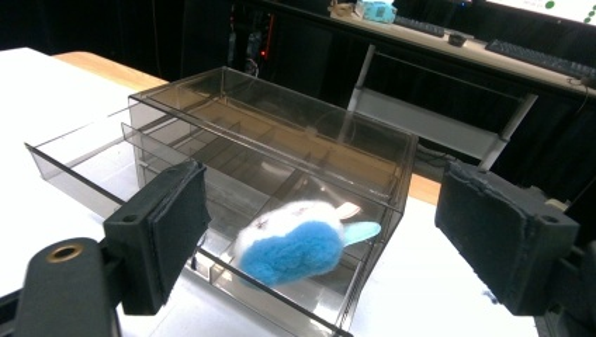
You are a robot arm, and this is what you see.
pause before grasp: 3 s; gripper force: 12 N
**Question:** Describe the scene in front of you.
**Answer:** A smoky, see-through plastic organizer with open drawers sits on a white tabletop, with a fuzzy toy in front of my dark gripper jaws. Behind it are a folding-style metal frame and a long desk with keyboards and part of a lit screen.

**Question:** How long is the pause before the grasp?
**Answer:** The pause before the grasp is 3 seconds.

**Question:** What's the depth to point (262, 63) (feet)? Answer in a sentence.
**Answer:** It's about 6.4 ft away.

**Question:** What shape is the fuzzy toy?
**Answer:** Rounded, roughly oval.

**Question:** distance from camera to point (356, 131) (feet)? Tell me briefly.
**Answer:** Estimated at 1.0 ft.

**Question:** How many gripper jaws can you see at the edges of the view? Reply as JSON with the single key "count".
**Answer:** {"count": 2}

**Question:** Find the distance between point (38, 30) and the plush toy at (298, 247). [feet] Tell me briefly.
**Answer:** Roughly 5.0 ft in a straight line.

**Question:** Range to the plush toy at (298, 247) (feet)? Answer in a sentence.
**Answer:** Its depth is about 0.5 ft.

